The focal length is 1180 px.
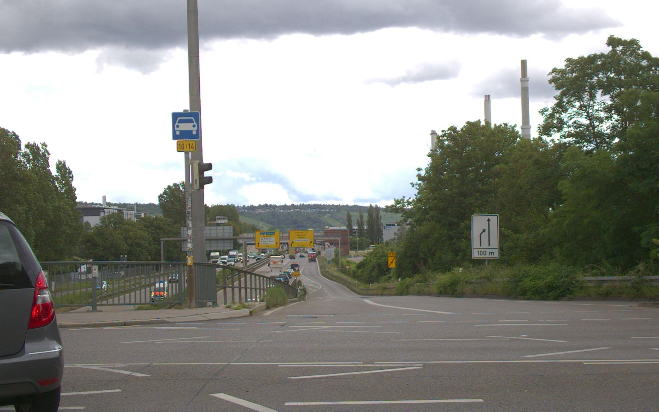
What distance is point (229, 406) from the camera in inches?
352

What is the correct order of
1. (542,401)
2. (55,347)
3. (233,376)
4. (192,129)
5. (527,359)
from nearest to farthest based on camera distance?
(55,347) → (542,401) → (233,376) → (527,359) → (192,129)

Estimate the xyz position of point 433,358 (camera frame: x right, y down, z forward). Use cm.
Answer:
(112, 165, 1244)

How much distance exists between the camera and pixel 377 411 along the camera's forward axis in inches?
337

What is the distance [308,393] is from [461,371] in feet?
6.93

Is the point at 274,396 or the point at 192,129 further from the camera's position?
the point at 192,129

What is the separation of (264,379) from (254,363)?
155 cm

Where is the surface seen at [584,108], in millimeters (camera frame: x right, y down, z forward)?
(12107, -4374, 55405)

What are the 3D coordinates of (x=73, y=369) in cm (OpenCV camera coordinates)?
(-156, 102, 724)

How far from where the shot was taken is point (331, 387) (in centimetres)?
995

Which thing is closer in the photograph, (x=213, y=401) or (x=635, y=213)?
(x=213, y=401)

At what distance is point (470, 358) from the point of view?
1239cm

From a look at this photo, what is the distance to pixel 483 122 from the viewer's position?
78.9m

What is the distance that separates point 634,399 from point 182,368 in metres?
4.71

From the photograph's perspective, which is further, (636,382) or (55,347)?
(636,382)

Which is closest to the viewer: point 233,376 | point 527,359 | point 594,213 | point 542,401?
point 542,401

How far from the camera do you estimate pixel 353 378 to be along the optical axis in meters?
10.6

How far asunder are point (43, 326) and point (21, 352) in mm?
259

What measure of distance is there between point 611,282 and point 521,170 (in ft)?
96.2

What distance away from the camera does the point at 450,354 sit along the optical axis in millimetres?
12993

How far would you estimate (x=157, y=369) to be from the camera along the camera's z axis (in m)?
11.6

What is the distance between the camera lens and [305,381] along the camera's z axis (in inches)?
410

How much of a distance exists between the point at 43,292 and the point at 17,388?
64 centimetres
